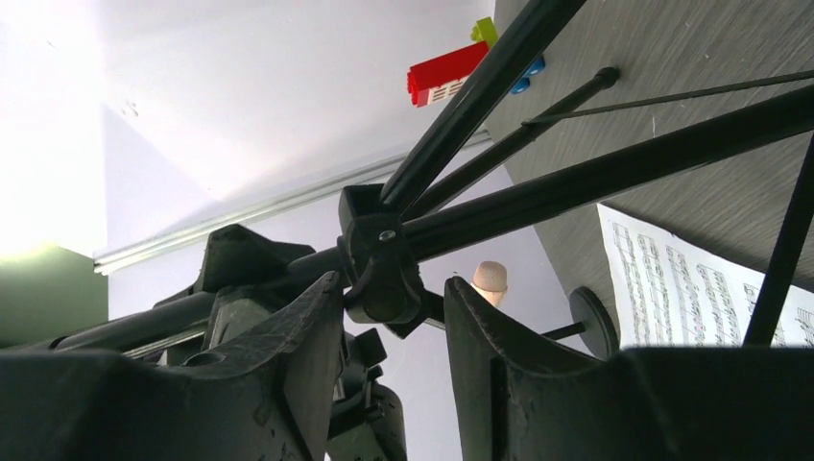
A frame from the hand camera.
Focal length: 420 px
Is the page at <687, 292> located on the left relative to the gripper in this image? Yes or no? No.
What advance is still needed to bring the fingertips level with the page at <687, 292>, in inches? The page at <687, 292> is 4.7 inches ahead.
